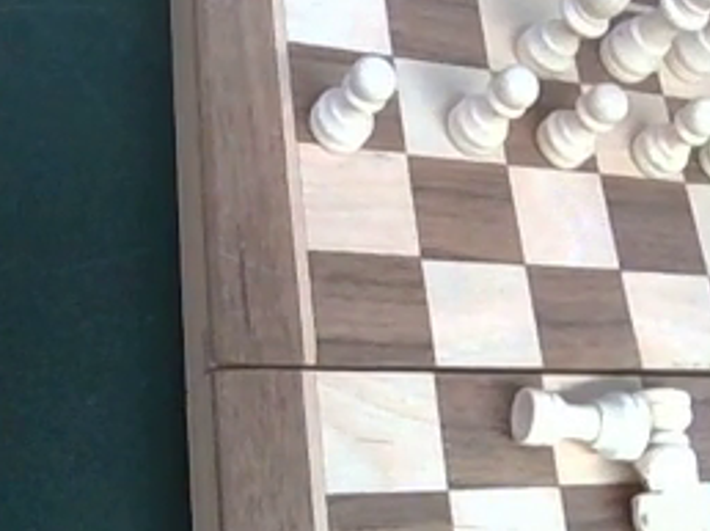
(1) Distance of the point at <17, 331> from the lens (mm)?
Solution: It's 251 mm away.
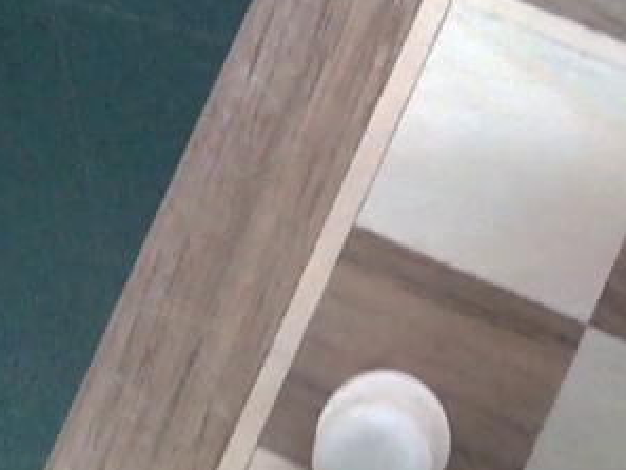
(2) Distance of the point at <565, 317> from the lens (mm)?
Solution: It's 97 mm away.
